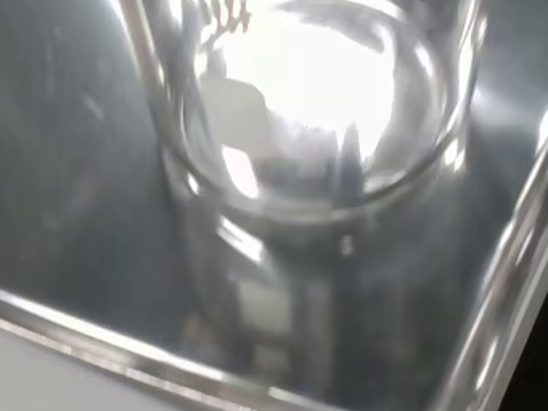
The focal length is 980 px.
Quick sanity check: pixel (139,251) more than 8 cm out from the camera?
Yes
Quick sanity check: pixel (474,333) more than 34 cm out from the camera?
No
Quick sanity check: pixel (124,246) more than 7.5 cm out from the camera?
Yes
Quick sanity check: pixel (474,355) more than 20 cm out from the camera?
No
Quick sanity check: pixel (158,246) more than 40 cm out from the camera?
No
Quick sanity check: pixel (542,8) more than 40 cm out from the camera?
No
